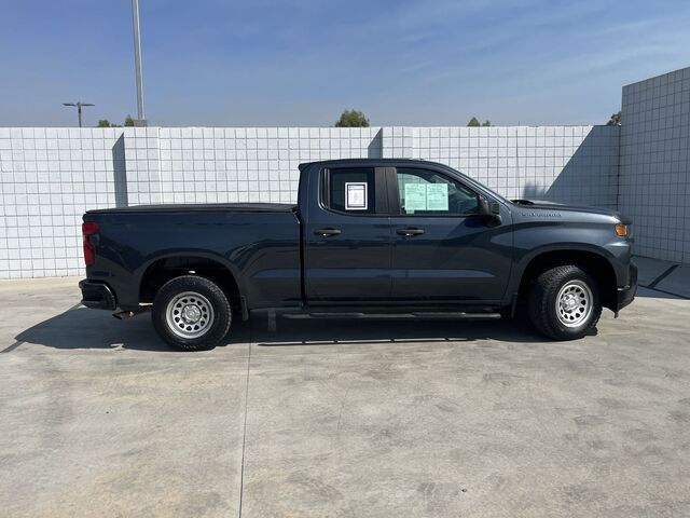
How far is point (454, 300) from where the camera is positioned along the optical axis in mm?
6305

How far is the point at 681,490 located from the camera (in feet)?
11.0

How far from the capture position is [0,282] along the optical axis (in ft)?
35.3

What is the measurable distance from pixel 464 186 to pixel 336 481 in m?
3.66

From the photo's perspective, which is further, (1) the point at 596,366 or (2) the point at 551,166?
(2) the point at 551,166

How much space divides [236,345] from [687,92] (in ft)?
30.5

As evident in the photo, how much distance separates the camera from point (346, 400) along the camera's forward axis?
4773 mm

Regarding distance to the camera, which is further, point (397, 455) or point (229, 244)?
point (229, 244)

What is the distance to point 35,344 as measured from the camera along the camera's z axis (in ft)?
21.7

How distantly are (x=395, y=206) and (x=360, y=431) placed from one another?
270cm

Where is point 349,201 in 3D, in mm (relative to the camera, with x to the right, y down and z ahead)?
(51, -607, 6211)

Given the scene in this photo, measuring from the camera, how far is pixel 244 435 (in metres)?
4.14

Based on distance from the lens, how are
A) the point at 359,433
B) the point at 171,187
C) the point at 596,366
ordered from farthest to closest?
the point at 171,187 → the point at 596,366 → the point at 359,433

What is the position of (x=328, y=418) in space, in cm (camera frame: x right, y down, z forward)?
(-13, 119, 444)

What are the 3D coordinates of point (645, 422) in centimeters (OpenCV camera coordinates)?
(217, 118, 427)

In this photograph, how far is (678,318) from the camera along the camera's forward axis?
7.41 metres

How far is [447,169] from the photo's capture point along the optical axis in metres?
6.29

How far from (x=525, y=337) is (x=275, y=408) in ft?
10.8

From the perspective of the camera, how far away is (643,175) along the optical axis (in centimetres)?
1170

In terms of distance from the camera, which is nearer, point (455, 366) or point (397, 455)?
point (397, 455)

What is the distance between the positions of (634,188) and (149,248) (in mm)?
9969

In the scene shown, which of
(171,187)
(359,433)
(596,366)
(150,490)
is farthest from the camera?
(171,187)

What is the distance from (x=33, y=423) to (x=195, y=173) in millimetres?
7443
